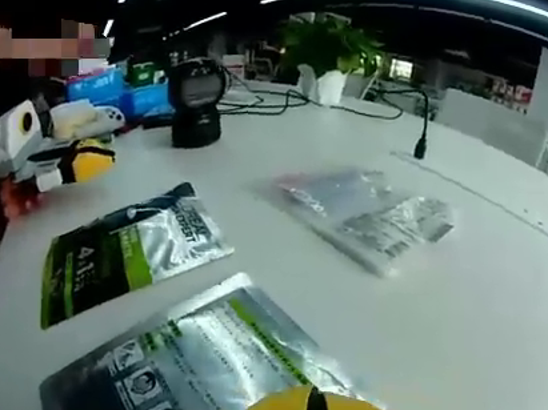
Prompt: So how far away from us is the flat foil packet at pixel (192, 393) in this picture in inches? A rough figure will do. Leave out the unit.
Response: 4

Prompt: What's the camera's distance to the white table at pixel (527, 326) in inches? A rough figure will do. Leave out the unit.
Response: 5

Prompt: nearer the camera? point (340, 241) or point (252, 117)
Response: point (340, 241)

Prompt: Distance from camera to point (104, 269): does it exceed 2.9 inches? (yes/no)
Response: Yes

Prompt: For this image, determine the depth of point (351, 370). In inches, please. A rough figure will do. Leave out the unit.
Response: 5

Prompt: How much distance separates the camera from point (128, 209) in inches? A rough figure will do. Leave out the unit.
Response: 10

